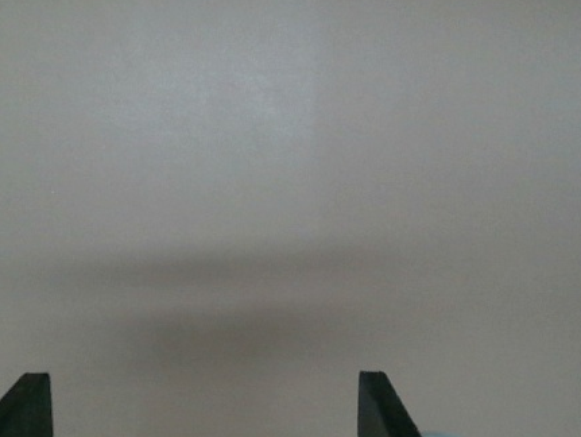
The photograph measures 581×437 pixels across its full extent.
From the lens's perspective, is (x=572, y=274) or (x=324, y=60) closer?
(x=324, y=60)

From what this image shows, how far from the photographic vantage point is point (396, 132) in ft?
1.792

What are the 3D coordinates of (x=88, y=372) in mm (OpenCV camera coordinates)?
(-210, 160, 533)

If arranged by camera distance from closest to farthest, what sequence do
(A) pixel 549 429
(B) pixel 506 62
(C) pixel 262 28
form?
(C) pixel 262 28, (B) pixel 506 62, (A) pixel 549 429

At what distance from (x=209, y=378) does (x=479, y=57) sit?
1.425ft

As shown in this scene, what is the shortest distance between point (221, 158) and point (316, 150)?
9.7 cm

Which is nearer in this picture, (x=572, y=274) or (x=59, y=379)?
(x=59, y=379)

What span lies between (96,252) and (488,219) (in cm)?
40.9

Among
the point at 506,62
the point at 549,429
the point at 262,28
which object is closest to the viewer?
the point at 262,28

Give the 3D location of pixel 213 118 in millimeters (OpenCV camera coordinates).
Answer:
(-78, -102, 521)

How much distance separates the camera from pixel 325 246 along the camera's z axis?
0.550m

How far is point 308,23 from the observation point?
52.2 centimetres

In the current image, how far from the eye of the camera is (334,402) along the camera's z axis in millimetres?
570

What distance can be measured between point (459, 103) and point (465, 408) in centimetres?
32.3

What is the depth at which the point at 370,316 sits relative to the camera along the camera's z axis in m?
0.564

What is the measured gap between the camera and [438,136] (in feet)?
1.812

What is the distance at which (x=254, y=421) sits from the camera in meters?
0.561

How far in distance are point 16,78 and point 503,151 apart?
0.505 metres

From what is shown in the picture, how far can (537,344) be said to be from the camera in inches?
23.25

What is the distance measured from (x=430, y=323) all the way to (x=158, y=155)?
333 millimetres

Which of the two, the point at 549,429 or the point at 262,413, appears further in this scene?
the point at 549,429

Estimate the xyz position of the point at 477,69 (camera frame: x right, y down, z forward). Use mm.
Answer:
(192, -154, 550)

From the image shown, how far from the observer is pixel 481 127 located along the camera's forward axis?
55.7cm
